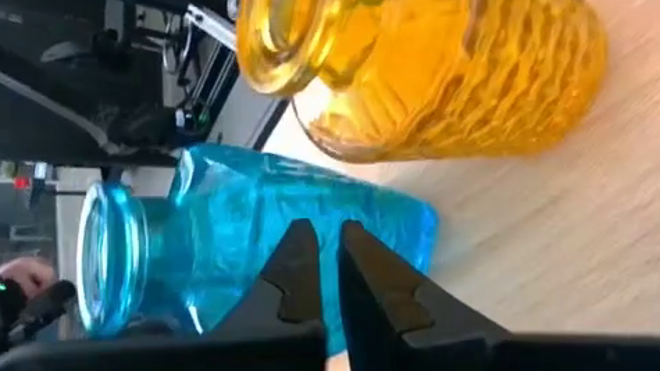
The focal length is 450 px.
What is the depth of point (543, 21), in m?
0.11
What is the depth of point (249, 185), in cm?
13.9
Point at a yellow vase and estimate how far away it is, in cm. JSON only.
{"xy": [428, 43], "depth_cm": 9.8}
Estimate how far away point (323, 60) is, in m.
0.10
